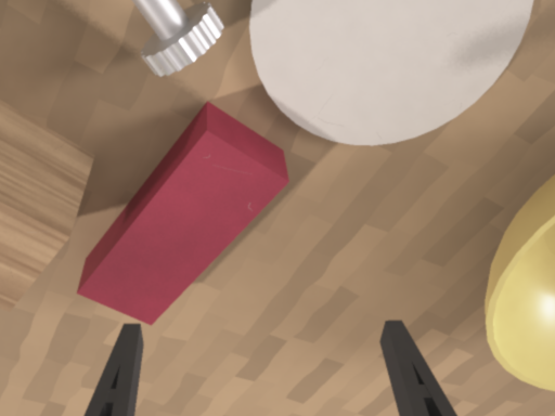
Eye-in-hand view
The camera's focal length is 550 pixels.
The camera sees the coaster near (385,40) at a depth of 21 centimeters.
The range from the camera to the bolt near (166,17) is 18 centimeters.
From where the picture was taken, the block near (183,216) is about 22 centimeters away.
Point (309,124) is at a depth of 22 centimeters.
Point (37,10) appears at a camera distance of 19 centimeters.
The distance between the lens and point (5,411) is 33 centimeters.
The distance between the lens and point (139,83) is 21 centimeters.
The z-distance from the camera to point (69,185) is 20 centimeters.
